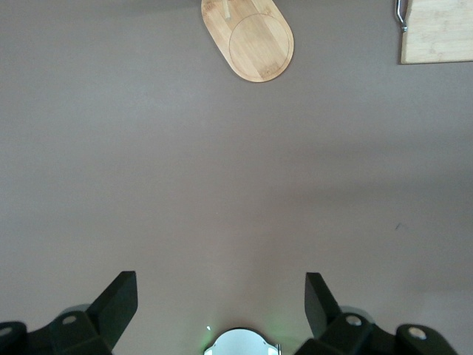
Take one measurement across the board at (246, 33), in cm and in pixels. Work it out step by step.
Real size ≈ 13.9 cm
Opposite edges: (219, 50), (281, 13)
Apparent size = √((281 - 219)² + (50 - 13)²) = 72 px
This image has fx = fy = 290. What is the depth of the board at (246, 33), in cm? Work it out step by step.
Distance = focal length · real size / apparent size = 290 · 13.9 / 72 = 56.0 cm
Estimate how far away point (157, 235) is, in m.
0.68
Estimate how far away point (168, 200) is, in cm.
65.7
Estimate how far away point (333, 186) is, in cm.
63.8
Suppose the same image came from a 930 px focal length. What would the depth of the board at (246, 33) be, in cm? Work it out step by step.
Distance = focal length · real size / apparent size = 930 · 13.9 / 72 = 179.5 cm
